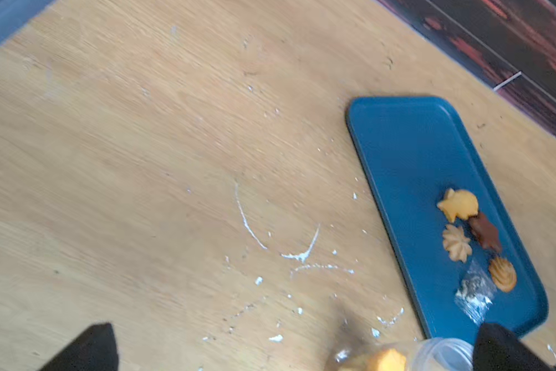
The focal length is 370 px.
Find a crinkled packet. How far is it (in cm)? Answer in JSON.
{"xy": [476, 290], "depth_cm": 42.6}
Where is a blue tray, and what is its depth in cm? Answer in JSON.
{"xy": [417, 152], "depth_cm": 50.6}
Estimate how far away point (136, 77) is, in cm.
36.5
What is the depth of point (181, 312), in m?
0.291
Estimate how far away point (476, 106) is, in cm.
63.8
